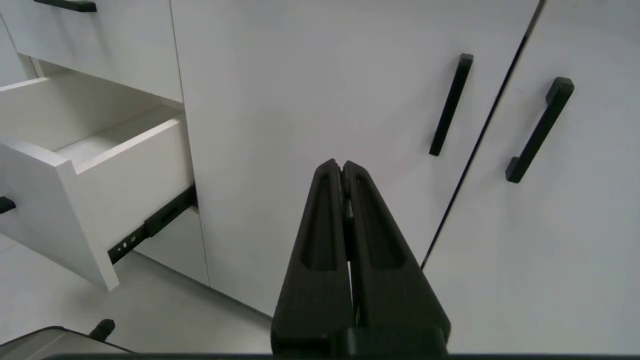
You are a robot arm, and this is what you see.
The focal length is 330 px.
what is distance of the point at (336, 26) to the camera
(in centimeters) -> Around 35.0 centimeters.
What's the distance to the point at (134, 323) from the camera position? (in centimeters) -> Around 73.7 centimeters.
What distance separates the point at (306, 140) from the point at (336, 26)? (in centimeters) -> Around 15.1 centimeters.
Estimate the distance that separates the point at (226, 331) and the point at (76, 158). (in centimeters) -> Around 48.3 centimeters.
Depth reading at the point at (434, 212)? (in centimeters) -> Around 43.0 centimeters.
Tell me if the point at (226, 331) is nearer to the camera than 50 centimeters. Answer yes or no. -> No.
Is it the point at (76, 158) or the point at (21, 240) that's farther from the camera? -> The point at (76, 158).
what is distance of the point at (306, 140) to the camera
(in centimeters) -> Around 44.4 centimeters.
